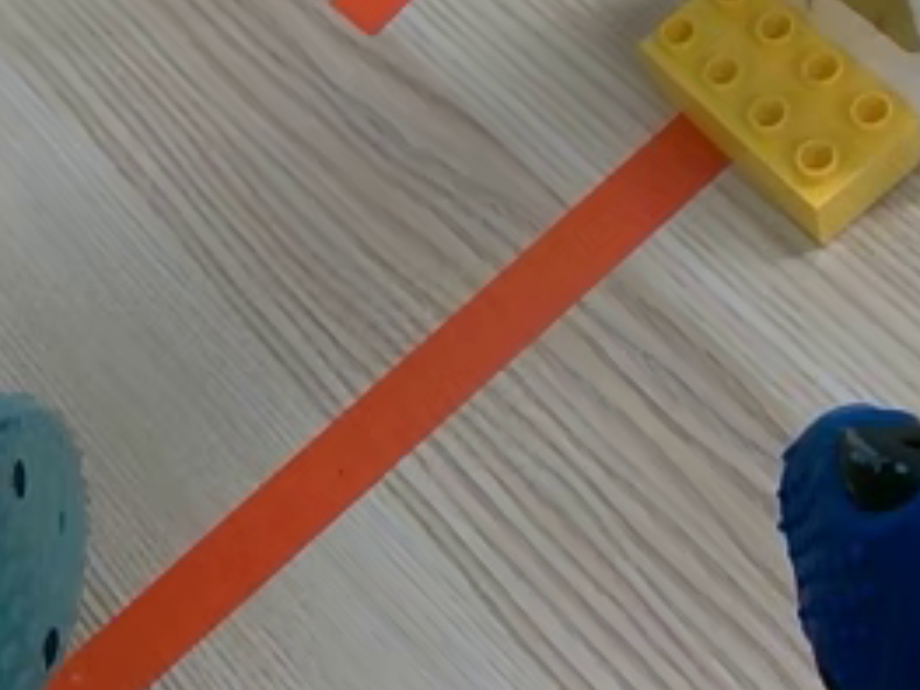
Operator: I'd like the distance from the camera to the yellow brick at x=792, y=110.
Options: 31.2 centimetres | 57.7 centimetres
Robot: 31.2 centimetres
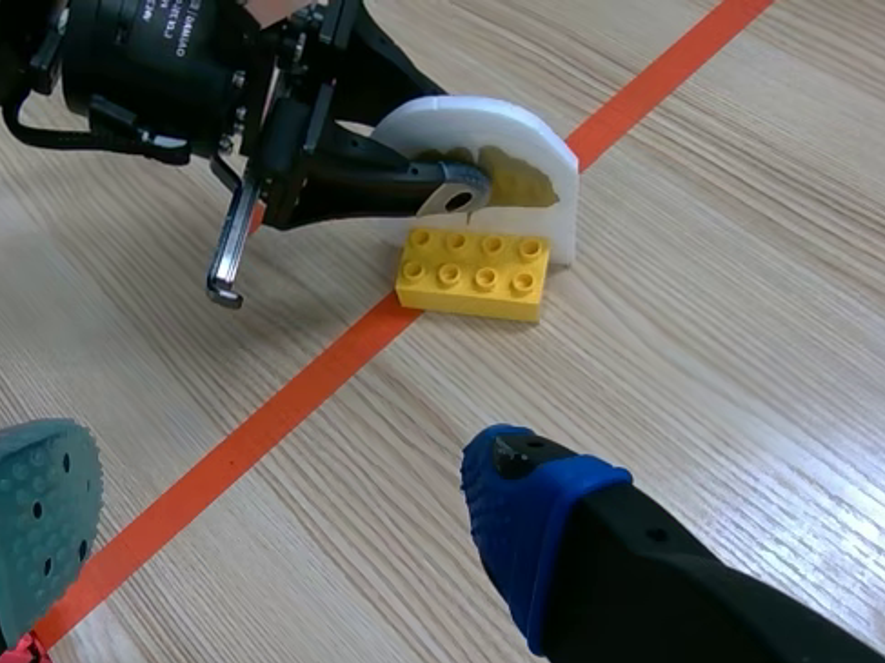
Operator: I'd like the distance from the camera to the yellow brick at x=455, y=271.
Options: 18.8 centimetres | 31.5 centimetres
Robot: 31.5 centimetres
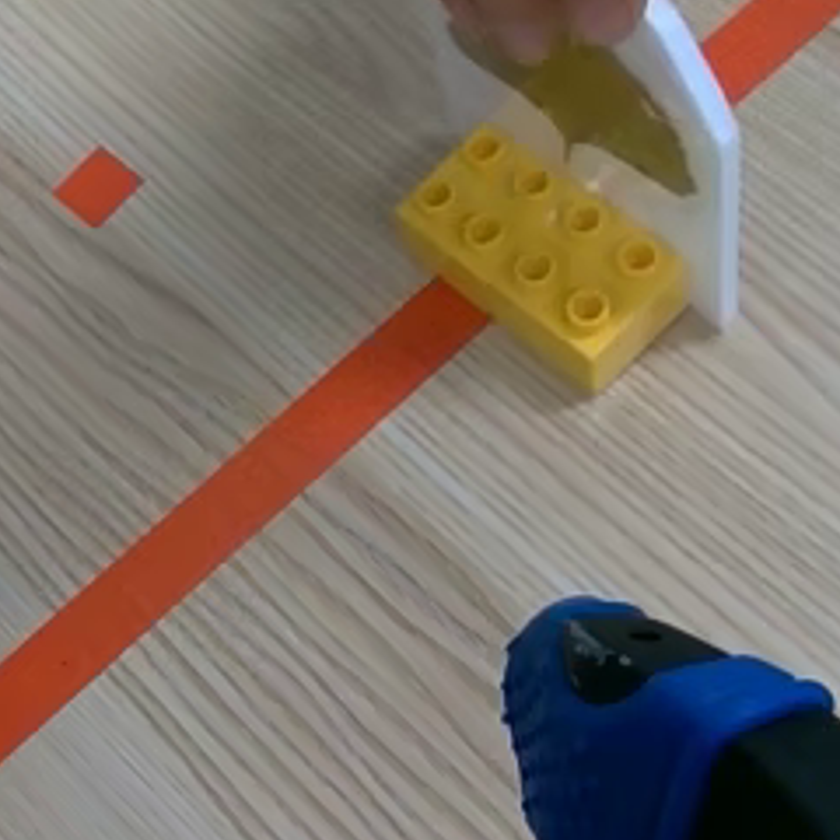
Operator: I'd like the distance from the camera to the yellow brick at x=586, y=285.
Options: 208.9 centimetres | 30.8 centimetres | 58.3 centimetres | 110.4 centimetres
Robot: 30.8 centimetres
